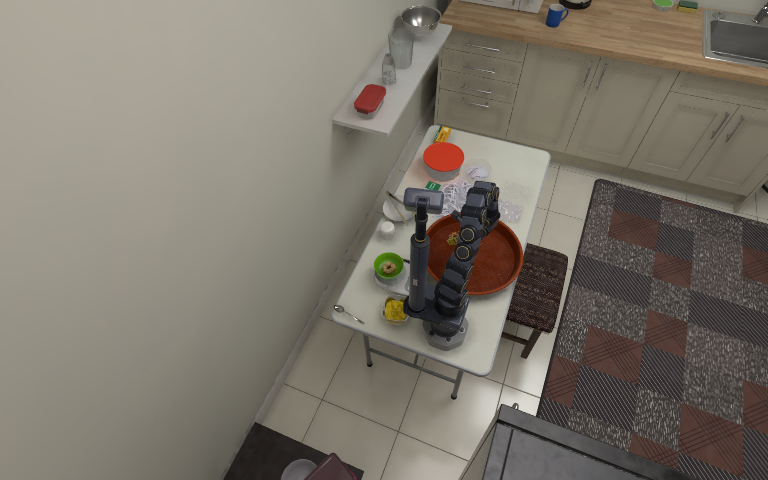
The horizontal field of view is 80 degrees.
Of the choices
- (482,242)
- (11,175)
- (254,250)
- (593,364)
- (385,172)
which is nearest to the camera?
(11,175)

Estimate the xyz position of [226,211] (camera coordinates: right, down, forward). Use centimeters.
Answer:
(-49.9, -9.0, 145.2)

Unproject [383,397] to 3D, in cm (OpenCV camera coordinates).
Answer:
(-0.2, 77.6, 225.9)

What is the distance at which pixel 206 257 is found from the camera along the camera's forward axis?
1.42m

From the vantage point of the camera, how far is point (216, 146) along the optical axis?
1.31 m

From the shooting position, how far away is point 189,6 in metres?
1.08

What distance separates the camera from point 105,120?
3.142 ft

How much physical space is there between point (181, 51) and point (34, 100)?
0.37 m

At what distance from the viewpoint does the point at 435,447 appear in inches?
83.39

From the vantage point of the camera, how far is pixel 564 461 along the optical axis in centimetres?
104.9

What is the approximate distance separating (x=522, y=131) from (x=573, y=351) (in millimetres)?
1454

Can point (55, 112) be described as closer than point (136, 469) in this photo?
Yes

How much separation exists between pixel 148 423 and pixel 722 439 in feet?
7.86

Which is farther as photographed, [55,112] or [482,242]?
[482,242]

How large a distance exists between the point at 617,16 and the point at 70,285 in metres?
2.89

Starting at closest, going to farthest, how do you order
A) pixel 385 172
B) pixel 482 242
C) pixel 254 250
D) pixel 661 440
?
pixel 254 250 → pixel 482 242 → pixel 661 440 → pixel 385 172

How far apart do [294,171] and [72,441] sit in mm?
1097

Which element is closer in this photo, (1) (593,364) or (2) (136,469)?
(2) (136,469)

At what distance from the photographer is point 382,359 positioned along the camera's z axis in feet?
7.79

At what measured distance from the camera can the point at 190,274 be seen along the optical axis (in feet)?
4.51

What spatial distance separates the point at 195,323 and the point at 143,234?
427 millimetres

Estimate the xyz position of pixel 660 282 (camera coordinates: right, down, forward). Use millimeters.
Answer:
(1562, 240, 2591)

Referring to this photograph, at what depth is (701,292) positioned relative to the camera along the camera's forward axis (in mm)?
2545
